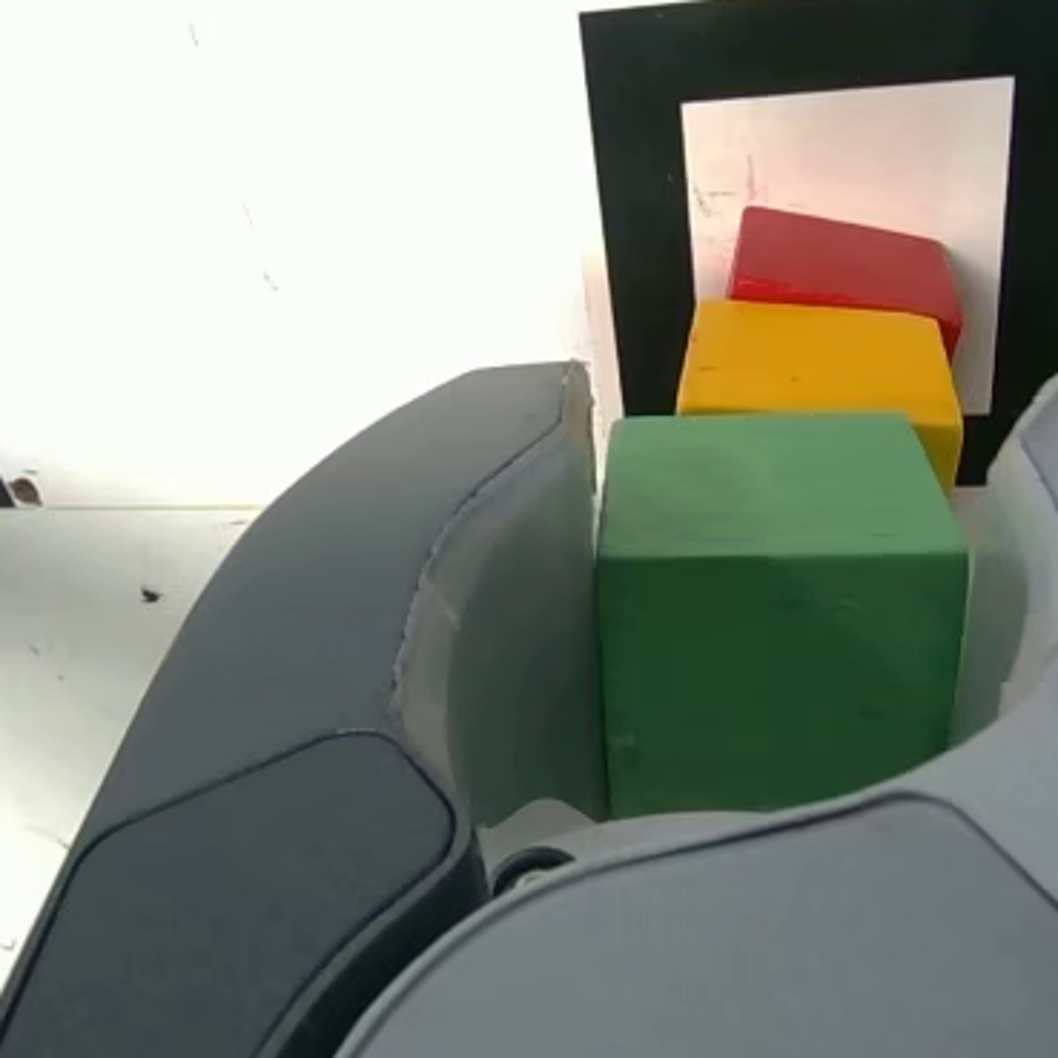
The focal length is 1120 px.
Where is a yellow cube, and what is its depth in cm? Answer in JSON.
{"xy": [761, 359], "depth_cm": 17.7}
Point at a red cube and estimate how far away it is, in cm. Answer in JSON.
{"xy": [792, 259], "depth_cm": 20.3}
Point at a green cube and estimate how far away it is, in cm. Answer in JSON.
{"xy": [855, 589], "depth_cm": 11.6}
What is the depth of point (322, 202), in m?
0.240
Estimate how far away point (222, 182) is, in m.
0.241
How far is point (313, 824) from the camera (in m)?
0.069
